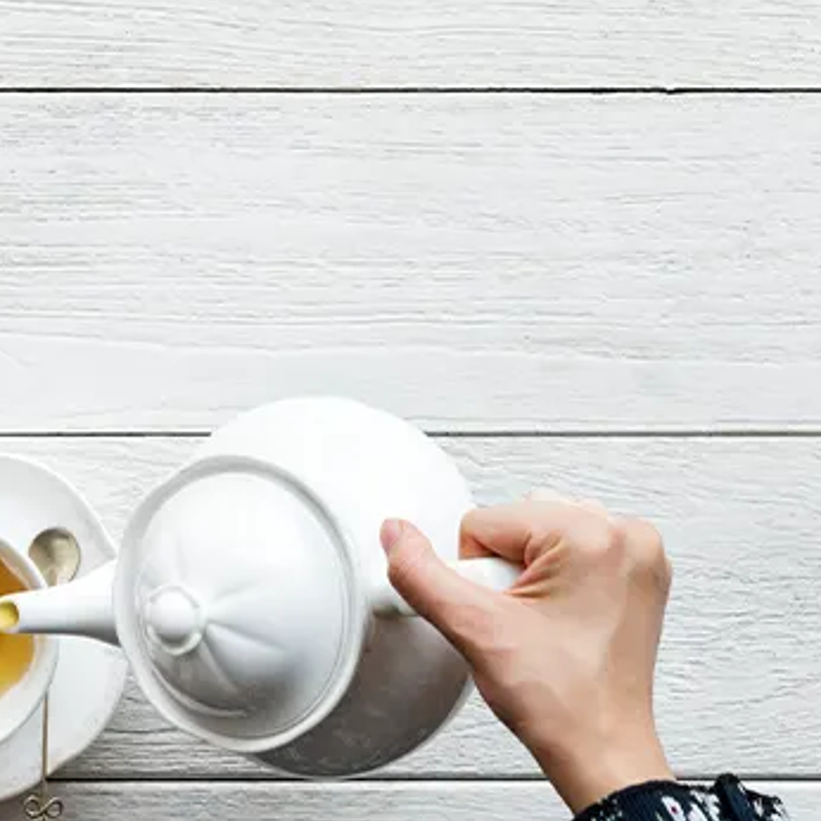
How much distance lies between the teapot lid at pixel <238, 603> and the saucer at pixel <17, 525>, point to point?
About 8.9 inches apart.
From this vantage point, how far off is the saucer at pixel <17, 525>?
It's roughly 40.8 inches from the lens.
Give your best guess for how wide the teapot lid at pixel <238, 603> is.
Maybe 4.0 inches.
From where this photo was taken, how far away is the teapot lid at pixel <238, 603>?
Looks like 32.8 inches.
